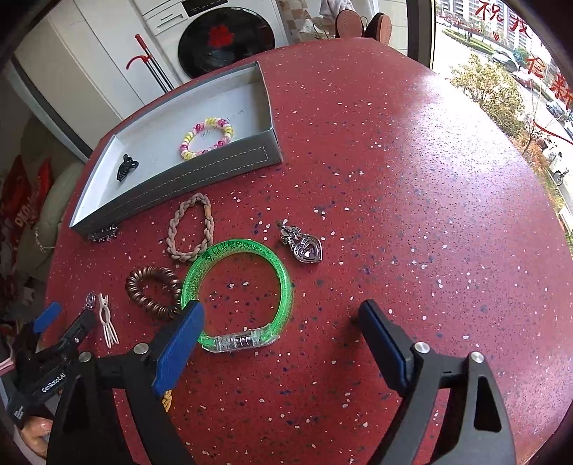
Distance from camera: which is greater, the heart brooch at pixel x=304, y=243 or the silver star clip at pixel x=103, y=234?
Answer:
silver star clip
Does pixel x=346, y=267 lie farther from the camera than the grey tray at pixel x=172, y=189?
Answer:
No.
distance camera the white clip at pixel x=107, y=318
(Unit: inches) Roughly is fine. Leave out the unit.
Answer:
6
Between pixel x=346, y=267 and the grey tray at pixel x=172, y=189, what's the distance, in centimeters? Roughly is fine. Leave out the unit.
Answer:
16
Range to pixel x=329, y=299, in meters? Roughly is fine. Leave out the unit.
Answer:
0.13
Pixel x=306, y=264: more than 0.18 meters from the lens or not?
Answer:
No.
